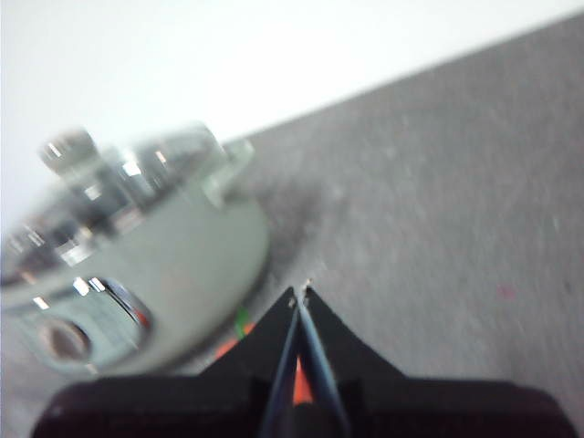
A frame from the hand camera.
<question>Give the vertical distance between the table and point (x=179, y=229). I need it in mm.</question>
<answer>110</answer>
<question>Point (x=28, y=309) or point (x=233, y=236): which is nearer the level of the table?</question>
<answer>point (x=233, y=236)</answer>
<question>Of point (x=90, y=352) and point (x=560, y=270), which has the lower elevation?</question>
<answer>point (x=560, y=270)</answer>
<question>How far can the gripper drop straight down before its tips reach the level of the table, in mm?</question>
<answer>148</answer>
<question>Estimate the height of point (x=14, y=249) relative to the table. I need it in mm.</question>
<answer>128</answer>
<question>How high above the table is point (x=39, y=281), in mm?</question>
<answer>132</answer>
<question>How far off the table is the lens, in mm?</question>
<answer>232</answer>
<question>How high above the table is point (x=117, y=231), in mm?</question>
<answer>136</answer>
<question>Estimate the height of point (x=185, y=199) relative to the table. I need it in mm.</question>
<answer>125</answer>
